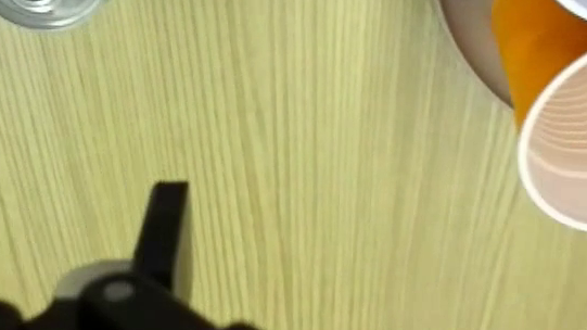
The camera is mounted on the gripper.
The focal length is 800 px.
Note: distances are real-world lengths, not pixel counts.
Checking: how far is the spot at pixel (369,140) from the spot at pixel (233,305)? -> 5.9 inches
Determine the distance from the spot at pixel (509,311) to the spot at pixel (40,239). -> 11.7 inches
What is the depth value of the spot at pixel (509,311)? -> 20.4 inches
What's the depth of the spot at pixel (369,140) in this frame? -> 17.5 inches
How far away from the viewer does the spot at pixel (233,305) sit? -> 20.3 inches
